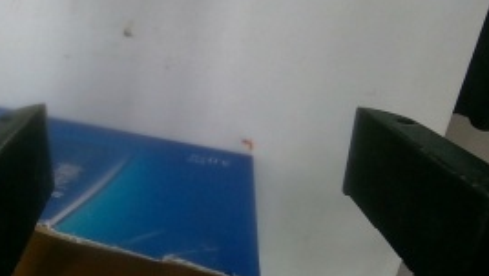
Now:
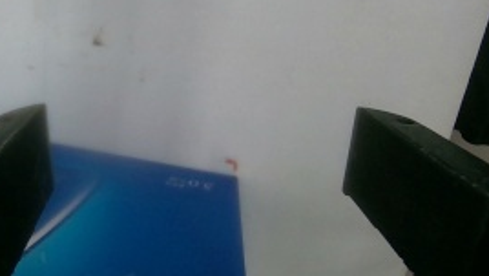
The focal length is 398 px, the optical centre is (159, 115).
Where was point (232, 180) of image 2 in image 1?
[248, 158]
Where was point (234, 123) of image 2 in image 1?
[250, 107]
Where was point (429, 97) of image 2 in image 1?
[430, 85]
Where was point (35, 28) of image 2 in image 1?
[72, 21]
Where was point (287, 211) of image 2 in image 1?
[297, 187]
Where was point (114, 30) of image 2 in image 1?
[142, 23]
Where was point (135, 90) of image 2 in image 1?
[161, 77]
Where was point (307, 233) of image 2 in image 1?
[315, 207]
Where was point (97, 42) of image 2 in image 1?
[127, 34]
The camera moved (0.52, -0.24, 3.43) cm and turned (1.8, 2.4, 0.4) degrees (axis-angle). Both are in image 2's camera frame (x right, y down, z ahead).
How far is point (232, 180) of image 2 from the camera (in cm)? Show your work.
Match in image 1: (248, 158)
Lens distortion: small
Without the rotation = (248, 158) rotated by (-1.8, -2.4, -0.4) degrees = (231, 170)
Parallax in y = 170 - 180 = -10 px
Pixels from centre = 170 - 115 = 55 px
Depth = (focal length × move down - pixels from centre × move ahead) / parallax = (398 × (-0.24) - 55 × 3.43) / (-10) = (-95.52 - 188.65) / (-10) = -284.17 / (-10) = 28.4 cm
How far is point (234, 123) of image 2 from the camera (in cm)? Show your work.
Match in image 1: (250, 107)
Lens distortion: small
Without the rotation = (250, 107) rotated by (-1.8, -2.4, -0.4) degrees = (233, 119)
Parallax in y = 119 - 123 = -4 px, too small to triangulate
Estimated depth ≈ 29.3 cm
